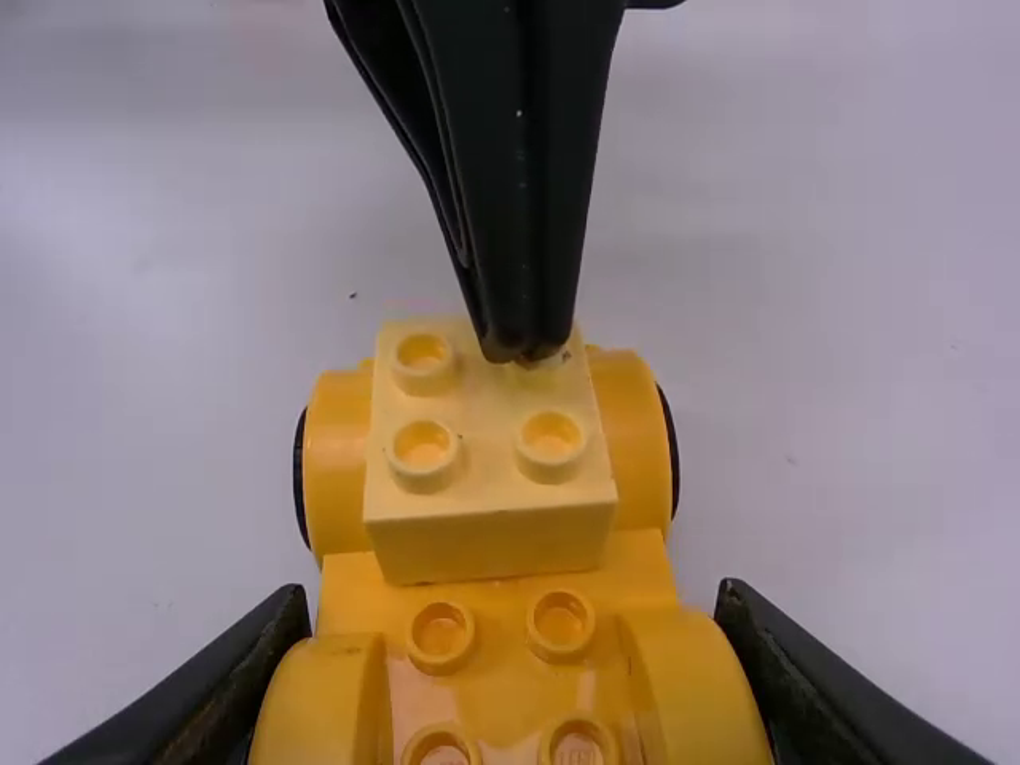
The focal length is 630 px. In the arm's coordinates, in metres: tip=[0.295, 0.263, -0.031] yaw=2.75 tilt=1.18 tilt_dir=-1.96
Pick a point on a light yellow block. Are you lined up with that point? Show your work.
Light yellow block: pixel (486, 478)
Spot straight below the gripper: (516, 619)
Error right in the picture ≈ -0.003 m
Error up in the picture ≈ 0.008 m
Picture right, in the arm's axes = (cos(yaw), sin(yaw)) = (cos(2.75), sin(2.75)) = (-0.924, 0.382)
Picture up, in the arm's axes = (-sin(yaw), cos(yaw)) = (-0.382, -0.924)
Move = error right · picture right + error up · picture up = -0.003 · (-0.924, 0.382) + 0.008 · (-0.382, -0.924) = (0.000, -0.009) m
New position = tip + move = (0.295, 0.263) + (0.000, -0.009) = (0.295, 0.254) m
Length of the move = √(0.000² + (-0.009)²) = 0.009 m
Lined up (within 0.02 m)? 0.009 < 0.02, so yes
